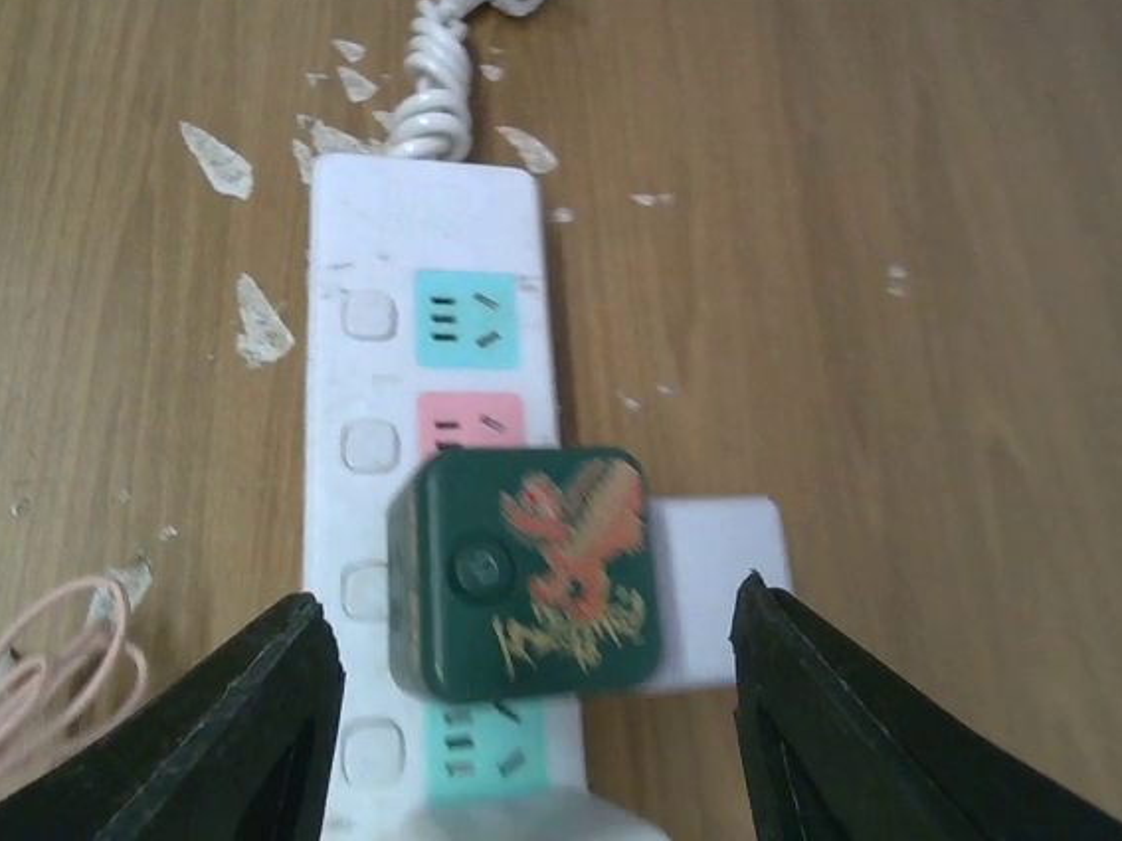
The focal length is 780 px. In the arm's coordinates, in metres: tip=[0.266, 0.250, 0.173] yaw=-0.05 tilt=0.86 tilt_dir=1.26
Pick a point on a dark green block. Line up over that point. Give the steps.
Dark green block: at (523, 594)
Going straight down, the gripper lands at: (438, 646)
Offset right in the image: about 0.019 m
Offset up in the image: about 0.010 m
Image right, in the arm's axes = (cos(yaw), sin(yaw)) = (cos(-0.05), sin(-0.05)) = (0.999, -0.050)
Image up, in the arm's axes = (-sin(yaw), cos(yaw)) = (0.050, 0.999)
Move = offset right * image right + offset up * image up = 0.019 * (0.999, -0.050) + 0.010 * (0.050, 0.999) = (0.019, 0.009) m
New position = tip + move = (0.266, 0.250) + (0.019, 0.009) = (0.285, 0.259) m
Distance to move = sqrt(0.019^2 + 0.009^2) = 0.021 m
Lined up already (within 0.02 m)? 0.021 >= 0.02, so no
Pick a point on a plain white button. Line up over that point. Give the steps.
Plain white button: at (369, 440)
Going straight down, the gripper lands at: (438, 646)
Offset right in the image: about -0.013 m
Offset up in the image: about 0.058 m
Image right, in the arm's axes = (cos(yaw), sin(yaw)) = (cos(-0.05), sin(-0.05)) = (0.999, -0.050)
Image up, in the arm's axes = (-sin(yaw), cos(yaw)) = (0.050, 0.999)
Move = offset right * image right + offset up * image up = -0.013 * (0.999, -0.050) + 0.058 * (0.050, 0.999) = (-0.010, 0.059) m
New position = tip + move = (0.266, 0.250) + (-0.010, 0.059) = (0.256, 0.309) m
Distance to move = sqrt((-0.010)^2 + 0.059^2) = 0.060 m
Lined up already (within 0.02 m)? 0.060 >= 0.02, so no
